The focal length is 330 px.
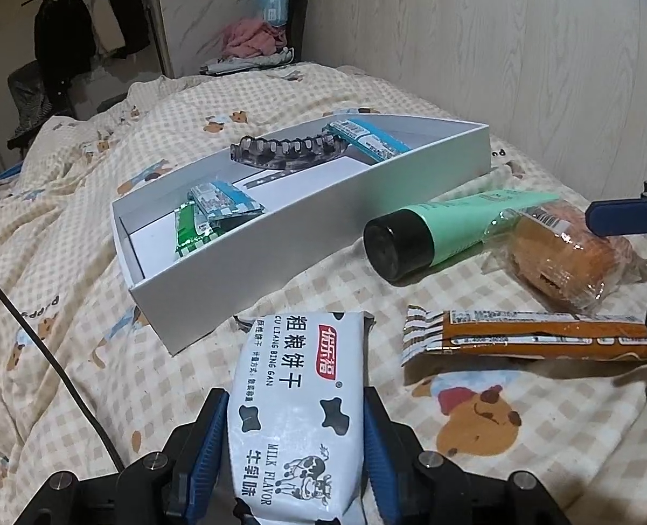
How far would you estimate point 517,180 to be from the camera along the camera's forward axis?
0.24m

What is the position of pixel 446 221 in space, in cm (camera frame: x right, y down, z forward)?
(6.0, -2.1, 15.4)

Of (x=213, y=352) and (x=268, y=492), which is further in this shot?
(x=213, y=352)

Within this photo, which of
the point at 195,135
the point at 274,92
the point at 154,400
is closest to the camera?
the point at 154,400

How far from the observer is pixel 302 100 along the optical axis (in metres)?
0.50

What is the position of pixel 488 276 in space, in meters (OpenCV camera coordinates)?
(0.083, 0.004, 0.151)

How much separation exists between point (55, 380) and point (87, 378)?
0.06 m

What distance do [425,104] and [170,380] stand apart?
0.65m

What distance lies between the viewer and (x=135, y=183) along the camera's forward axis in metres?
0.33

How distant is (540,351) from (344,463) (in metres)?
0.08

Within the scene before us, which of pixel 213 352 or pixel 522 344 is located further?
pixel 213 352

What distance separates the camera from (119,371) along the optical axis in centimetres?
14.8

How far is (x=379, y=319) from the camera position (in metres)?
0.14

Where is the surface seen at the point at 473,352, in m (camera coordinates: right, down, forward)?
(0.054, 0.030, 0.105)

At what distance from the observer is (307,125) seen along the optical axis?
34.0cm

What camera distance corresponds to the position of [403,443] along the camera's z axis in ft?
0.26

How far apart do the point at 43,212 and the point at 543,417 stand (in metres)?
0.66

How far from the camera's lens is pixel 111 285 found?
0.23 metres

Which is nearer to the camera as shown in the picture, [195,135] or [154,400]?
[154,400]

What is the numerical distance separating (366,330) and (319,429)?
0.05m

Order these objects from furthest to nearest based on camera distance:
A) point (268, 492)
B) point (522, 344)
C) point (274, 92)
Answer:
point (274, 92) → point (522, 344) → point (268, 492)

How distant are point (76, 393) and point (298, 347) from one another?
17.0 cm

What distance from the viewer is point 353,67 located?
1.12 metres
